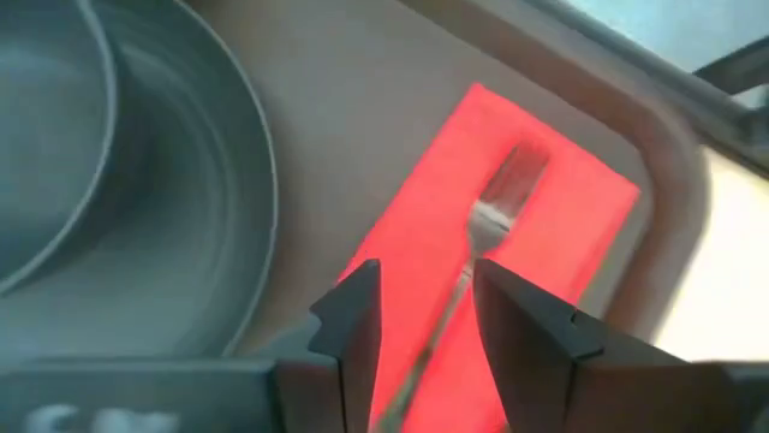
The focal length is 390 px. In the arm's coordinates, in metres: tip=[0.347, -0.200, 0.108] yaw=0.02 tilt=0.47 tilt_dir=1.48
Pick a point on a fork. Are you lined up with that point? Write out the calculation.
Fork: at (498, 206)
Where the gripper would land: (391, 269)
Error right in the image ~ 0.065 m
Error up in the image ~ 0.038 m
Image right, in the arm's axes = (cos(yaw), sin(yaw)) = (cos(0.02), sin(0.02)) = (1.000, 0.020)
Image up, in the arm's axes = (-sin(yaw), cos(yaw)) = (-0.020, 1.000)
Move = error right * image right + error up * image up = 0.065 * (1.000, 0.020) + 0.038 * (-0.020, 1.000) = (0.064, 0.039) m
Target = tip + move = (0.347, -0.200) + (0.064, 0.039) = (0.411, -0.161) m
Distance to move = sqrt(0.064**2 + 0.039**2) = 0.075 m
Lined up (within 0.02 m)? 0.075 >= 0.02, so no
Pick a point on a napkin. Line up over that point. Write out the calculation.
Napkin: at (554, 247)
Where the gripper would land: (391, 269)
Error right in the image ~ 0.099 m
Error up in the image ~ 0.013 m
Image right, in the arm's axes = (cos(yaw), sin(yaw)) = (cos(0.02), sin(0.02)) = (1.000, 0.020)
Image up, in the arm's axes = (-sin(yaw), cos(yaw)) = (-0.020, 1.000)
Move = error right * image right + error up * image up = 0.099 * (1.000, 0.020) + 0.013 * (-0.020, 1.000) = (0.099, 0.015) m
Target = tip + move = (0.347, -0.200) + (0.099, 0.015) = (0.446, -0.185) m
Distance to move = sqrt(0.099**2 + 0.015**2) = 0.100 m
Lined up to begin with (within 0.02 m)? 0.100 >= 0.02, so no
